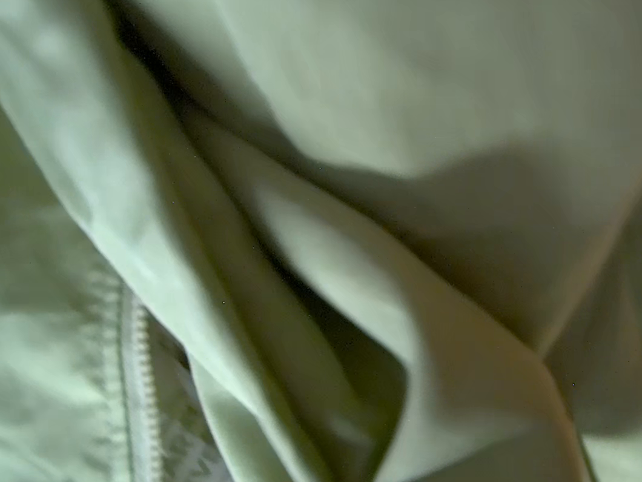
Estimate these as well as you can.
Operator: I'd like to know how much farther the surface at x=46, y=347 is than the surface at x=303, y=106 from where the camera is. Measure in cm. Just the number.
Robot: 4
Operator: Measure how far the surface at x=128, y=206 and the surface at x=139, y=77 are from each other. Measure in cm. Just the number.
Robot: 2
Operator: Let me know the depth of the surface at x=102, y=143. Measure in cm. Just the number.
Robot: 9
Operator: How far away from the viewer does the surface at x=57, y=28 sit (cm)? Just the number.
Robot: 9
